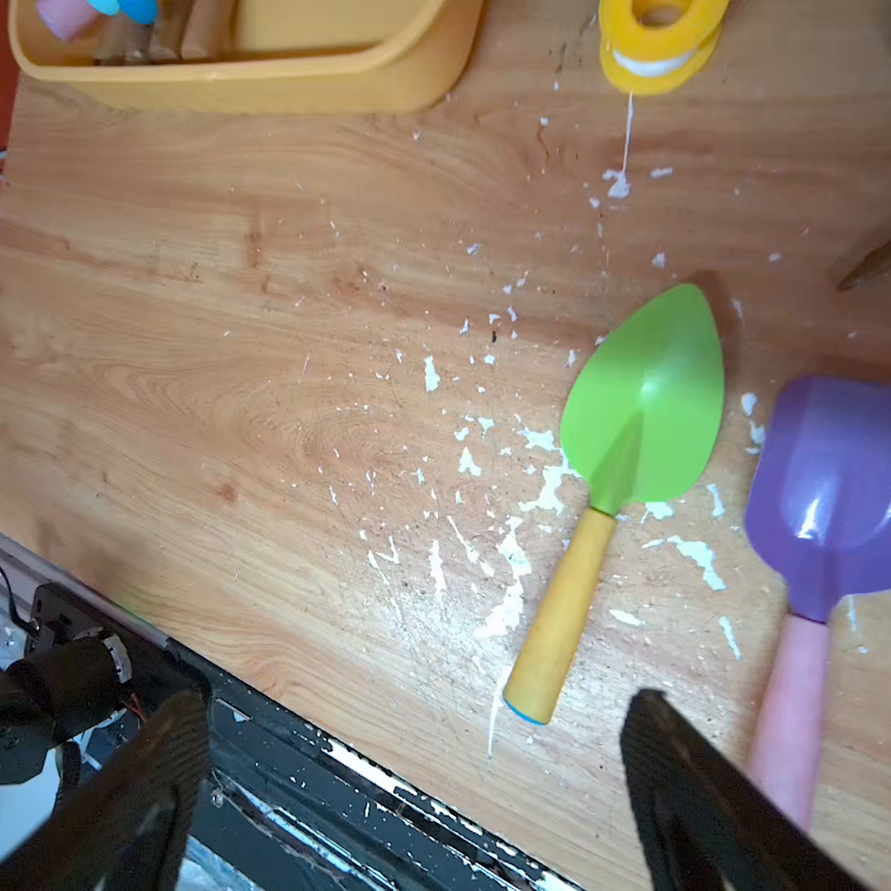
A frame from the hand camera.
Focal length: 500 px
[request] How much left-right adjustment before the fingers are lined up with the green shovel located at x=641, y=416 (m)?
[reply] 0.115 m to the right.
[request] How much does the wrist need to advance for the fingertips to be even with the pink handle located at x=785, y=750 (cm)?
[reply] 7.5 cm.
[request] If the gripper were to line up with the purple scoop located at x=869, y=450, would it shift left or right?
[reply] Right.
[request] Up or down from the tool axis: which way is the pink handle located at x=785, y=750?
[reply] Down.
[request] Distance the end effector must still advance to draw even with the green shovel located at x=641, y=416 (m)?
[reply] 0.174 m.
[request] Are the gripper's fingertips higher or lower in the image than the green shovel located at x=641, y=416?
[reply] Lower.
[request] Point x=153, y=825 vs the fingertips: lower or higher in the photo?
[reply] Lower.
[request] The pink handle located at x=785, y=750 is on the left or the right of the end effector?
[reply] Right.
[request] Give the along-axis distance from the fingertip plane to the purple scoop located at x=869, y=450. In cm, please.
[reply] 13.0 cm.
